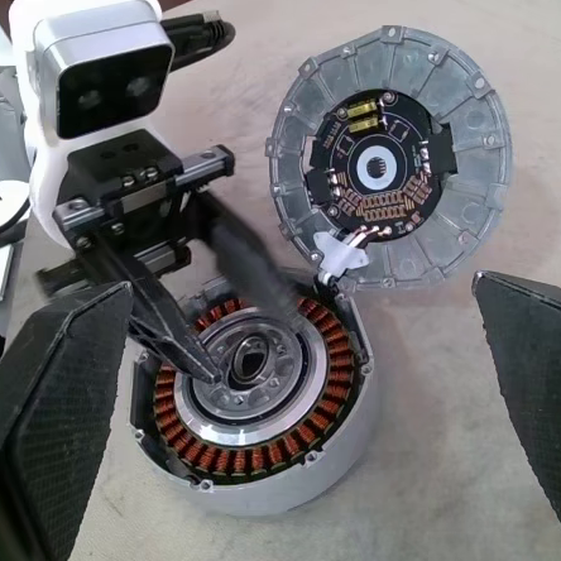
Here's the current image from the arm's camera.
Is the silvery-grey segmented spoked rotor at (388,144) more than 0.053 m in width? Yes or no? yes
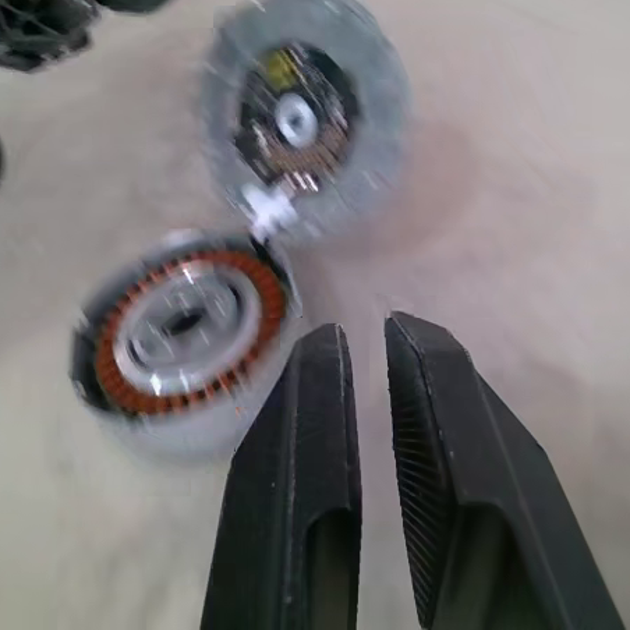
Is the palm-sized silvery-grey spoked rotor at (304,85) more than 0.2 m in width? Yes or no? no
